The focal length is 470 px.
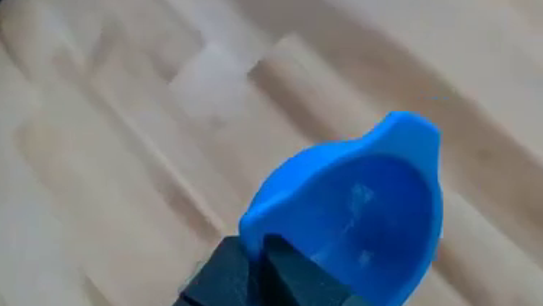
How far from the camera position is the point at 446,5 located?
0.318 metres

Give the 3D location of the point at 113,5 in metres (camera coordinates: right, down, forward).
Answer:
(-0.129, -0.121, 0.372)

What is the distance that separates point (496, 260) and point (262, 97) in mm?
178

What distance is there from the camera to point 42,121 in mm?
371

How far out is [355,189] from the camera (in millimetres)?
134

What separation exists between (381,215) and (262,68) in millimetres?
218

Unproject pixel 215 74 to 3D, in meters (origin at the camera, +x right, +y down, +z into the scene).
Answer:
(-0.042, -0.058, 0.344)

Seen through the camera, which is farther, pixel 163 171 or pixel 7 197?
pixel 7 197

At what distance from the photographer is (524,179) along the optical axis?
294 millimetres

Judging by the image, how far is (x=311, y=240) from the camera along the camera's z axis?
0.131 meters

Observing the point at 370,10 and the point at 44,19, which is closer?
the point at 370,10

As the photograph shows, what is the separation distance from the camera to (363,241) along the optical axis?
0.139 metres

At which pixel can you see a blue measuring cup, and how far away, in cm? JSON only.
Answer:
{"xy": [360, 227], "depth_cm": 13.9}

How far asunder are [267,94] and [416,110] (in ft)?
0.320

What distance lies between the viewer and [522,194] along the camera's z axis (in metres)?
0.293

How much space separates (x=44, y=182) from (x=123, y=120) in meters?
0.087

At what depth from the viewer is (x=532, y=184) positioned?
293mm
